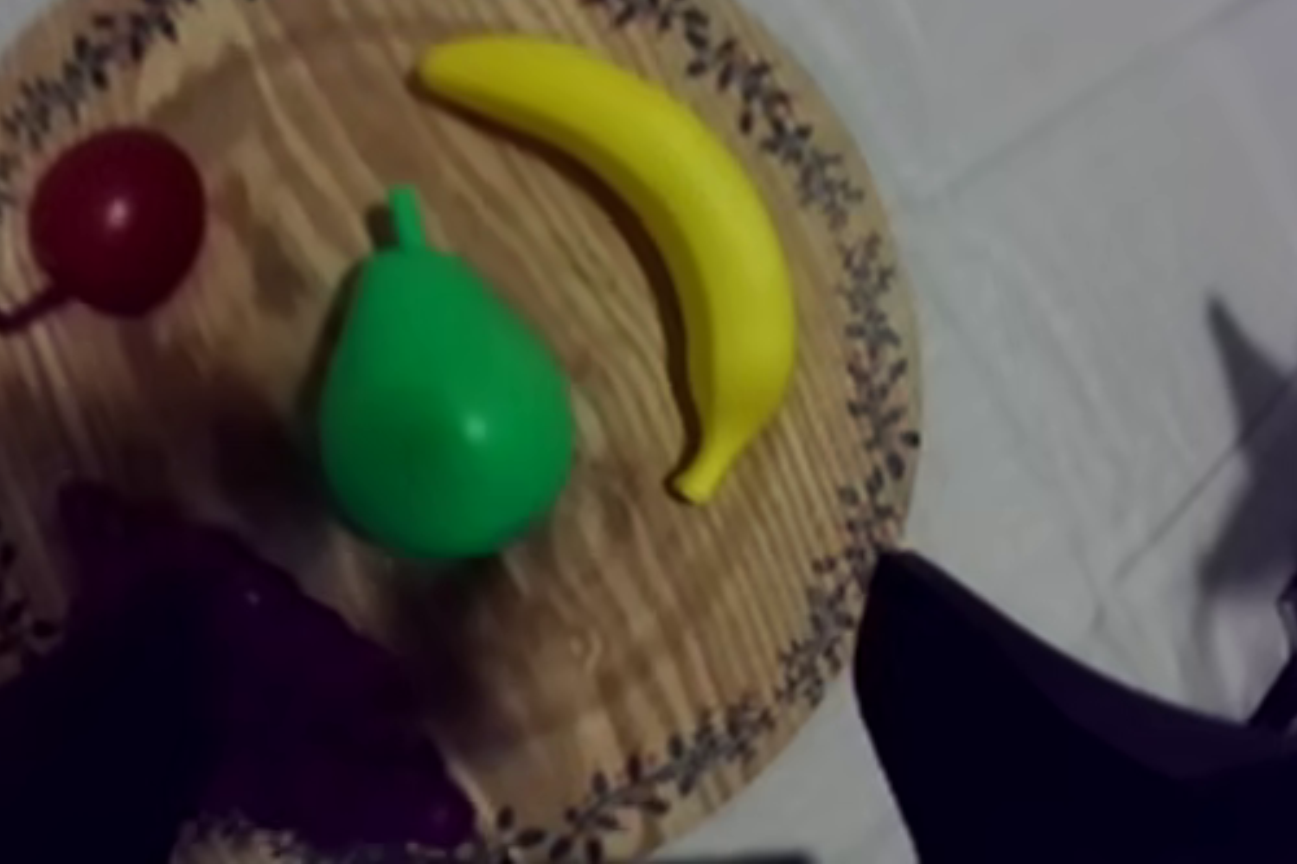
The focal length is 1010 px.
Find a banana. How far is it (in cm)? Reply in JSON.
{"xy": [657, 214], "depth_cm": 28.8}
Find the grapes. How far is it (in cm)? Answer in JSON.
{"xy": [271, 691], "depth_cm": 23.5}
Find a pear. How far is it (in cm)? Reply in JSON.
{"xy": [434, 408], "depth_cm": 24.0}
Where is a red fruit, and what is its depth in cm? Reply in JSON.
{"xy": [118, 216], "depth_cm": 23.8}
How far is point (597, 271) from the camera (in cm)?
31.2
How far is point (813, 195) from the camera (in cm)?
31.8
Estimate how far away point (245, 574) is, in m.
0.24
